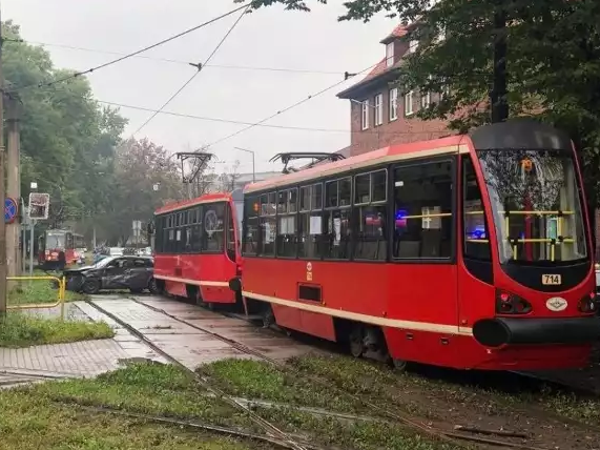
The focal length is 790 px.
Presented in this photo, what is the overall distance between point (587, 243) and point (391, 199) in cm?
257

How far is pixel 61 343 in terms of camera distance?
547 inches

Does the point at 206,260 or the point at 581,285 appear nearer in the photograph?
the point at 581,285

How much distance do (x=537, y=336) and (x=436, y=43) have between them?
19.3 ft

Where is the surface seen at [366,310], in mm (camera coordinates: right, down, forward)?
(936, 1210, 11169)

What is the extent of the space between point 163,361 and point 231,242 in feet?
28.1

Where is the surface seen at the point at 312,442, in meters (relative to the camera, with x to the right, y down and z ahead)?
(0.11, 1.93, 7.04)

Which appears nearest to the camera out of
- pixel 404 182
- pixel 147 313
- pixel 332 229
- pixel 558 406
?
pixel 558 406

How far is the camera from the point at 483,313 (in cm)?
898

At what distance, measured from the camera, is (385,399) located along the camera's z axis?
9053mm

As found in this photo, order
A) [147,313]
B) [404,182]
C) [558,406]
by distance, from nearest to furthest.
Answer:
[558,406], [404,182], [147,313]

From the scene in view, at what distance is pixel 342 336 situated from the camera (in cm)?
1277

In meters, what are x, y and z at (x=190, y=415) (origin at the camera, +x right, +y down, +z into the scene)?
(-1.10, 1.92, 7.98)

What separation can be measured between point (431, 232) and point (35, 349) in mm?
7137

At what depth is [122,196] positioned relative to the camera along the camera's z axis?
262 ft

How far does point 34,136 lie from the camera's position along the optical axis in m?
48.0

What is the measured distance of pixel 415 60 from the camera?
1315cm

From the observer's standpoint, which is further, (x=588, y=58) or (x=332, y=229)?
(x=332, y=229)

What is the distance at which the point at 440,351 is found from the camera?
9.71 meters

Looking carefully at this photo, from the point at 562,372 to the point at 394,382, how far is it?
2.60 m

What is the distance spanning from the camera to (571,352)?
916 cm

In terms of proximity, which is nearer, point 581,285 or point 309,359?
point 581,285

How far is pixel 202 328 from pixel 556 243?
9275 millimetres
